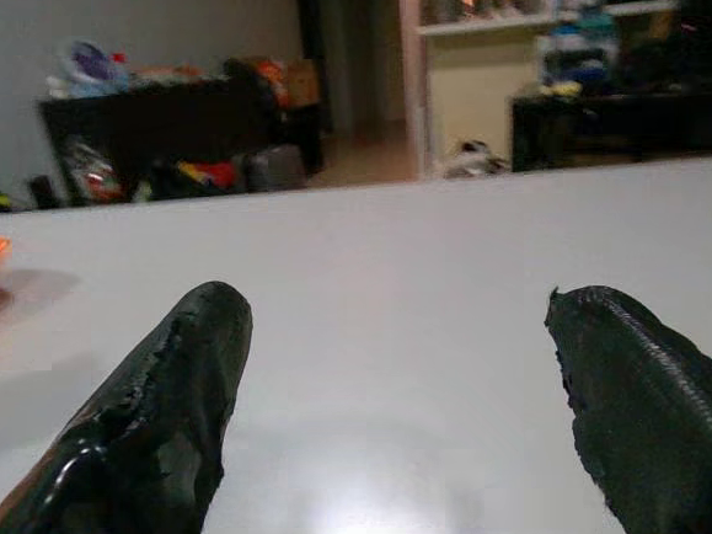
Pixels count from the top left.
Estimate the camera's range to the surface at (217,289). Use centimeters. 9.5 cm
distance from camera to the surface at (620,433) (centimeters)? 7.6 cm
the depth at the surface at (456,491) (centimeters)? 25.1 cm
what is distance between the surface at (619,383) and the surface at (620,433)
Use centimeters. 0.8 cm
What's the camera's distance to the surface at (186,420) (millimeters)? 70 mm
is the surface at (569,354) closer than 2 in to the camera nope
